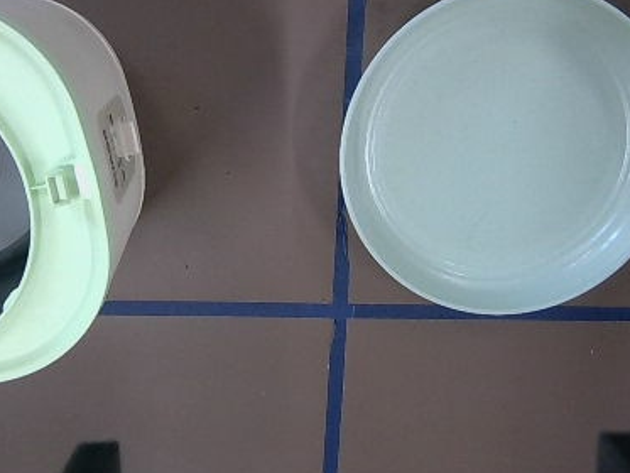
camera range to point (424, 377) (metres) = 0.528
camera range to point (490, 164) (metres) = 0.471
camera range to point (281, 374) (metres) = 0.521
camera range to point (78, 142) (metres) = 0.300
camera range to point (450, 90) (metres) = 0.452
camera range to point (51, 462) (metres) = 0.535
